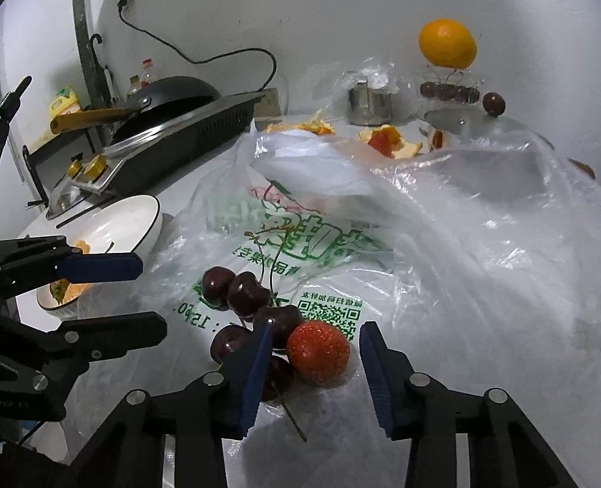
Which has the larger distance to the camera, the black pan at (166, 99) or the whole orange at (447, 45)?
the black pan
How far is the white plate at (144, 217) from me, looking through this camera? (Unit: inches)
~11.2 inches
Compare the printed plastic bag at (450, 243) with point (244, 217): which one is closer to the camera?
the printed plastic bag at (450, 243)
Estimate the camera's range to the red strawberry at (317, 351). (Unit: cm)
~11.3 centimetres
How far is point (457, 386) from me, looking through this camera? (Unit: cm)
~10.4 centimetres
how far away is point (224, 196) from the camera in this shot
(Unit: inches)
~8.2 inches
